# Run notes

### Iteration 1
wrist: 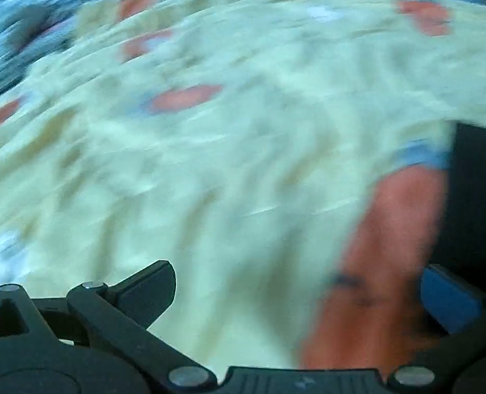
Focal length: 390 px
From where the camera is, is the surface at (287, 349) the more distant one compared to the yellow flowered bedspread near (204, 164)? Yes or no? No

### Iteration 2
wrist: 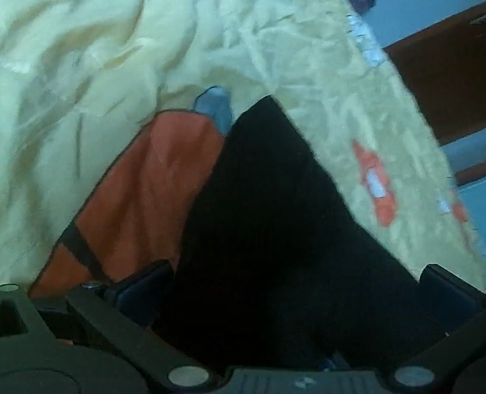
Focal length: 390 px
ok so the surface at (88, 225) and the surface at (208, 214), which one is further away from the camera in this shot The surface at (208, 214)

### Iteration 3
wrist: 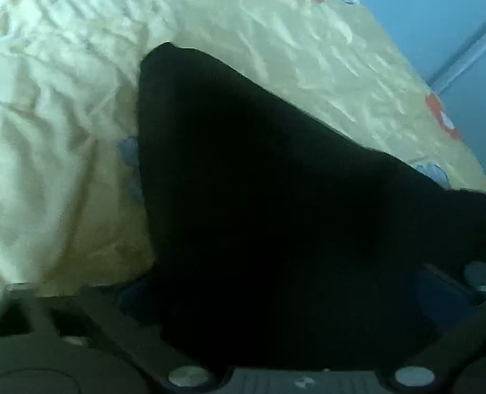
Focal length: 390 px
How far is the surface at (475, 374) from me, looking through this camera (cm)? 5.7 centimeters
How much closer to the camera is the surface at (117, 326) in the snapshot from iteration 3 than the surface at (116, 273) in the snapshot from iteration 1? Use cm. 13.4 centimeters
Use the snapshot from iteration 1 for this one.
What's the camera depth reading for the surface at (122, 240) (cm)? 23.6 centimeters
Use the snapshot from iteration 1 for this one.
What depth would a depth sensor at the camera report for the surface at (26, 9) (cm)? 78.3 centimeters
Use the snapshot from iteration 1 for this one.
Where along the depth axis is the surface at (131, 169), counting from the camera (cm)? 29.1 centimeters
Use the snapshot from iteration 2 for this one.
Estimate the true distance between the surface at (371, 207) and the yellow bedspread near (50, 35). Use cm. 30.9 centimeters
